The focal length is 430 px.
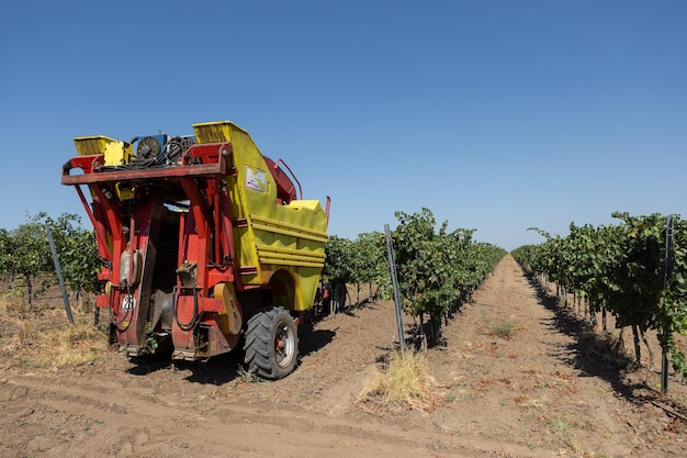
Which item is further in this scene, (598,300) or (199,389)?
(598,300)

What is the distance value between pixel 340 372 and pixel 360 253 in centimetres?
1052

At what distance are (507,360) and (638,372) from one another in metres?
2.10

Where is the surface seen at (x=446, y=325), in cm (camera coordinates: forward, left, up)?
(1262, -302, -285)

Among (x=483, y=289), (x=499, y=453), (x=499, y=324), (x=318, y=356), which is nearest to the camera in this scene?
(x=499, y=453)

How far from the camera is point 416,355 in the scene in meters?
8.18

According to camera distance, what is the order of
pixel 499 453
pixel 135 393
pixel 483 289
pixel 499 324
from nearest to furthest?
pixel 499 453 < pixel 135 393 < pixel 499 324 < pixel 483 289

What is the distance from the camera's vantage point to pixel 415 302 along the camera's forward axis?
334 inches

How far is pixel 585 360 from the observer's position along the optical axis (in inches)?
328

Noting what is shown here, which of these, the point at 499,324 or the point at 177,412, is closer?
the point at 177,412

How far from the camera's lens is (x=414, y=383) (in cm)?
605

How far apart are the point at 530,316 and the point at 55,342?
13947 mm

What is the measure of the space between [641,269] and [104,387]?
838 centimetres

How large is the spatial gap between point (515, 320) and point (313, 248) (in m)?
8.32

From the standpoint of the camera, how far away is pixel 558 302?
18484 millimetres

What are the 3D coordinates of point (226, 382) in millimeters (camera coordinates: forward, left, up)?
(6941, 1895, -2491)

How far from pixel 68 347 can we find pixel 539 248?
22.4 m

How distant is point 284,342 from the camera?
751cm

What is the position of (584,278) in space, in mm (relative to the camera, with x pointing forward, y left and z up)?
(10719, -6032, -1237)

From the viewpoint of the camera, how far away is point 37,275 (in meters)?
14.7

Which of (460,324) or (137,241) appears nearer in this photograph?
(137,241)

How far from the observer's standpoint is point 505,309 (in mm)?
16859

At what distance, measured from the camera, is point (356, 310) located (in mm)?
16750
